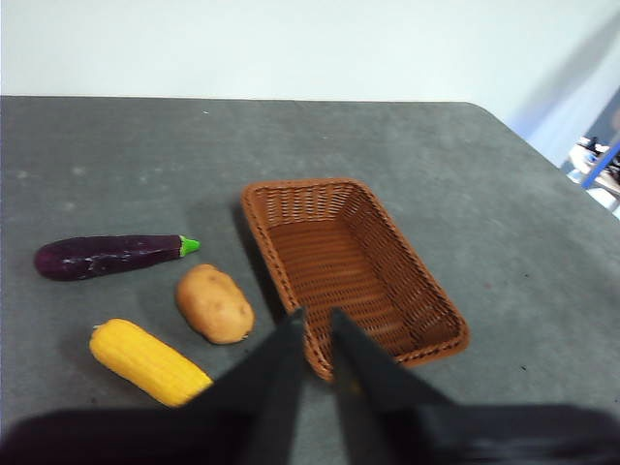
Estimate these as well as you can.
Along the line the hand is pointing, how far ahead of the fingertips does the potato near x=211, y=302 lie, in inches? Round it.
11 in
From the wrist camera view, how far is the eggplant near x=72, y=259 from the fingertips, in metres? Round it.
0.41 m
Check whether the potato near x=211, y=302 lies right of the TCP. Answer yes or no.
no
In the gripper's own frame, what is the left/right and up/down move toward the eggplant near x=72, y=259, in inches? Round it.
left 10 in, down 4 in
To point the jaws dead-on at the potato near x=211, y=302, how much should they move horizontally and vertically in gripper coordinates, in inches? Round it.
left 4 in, down 6 in
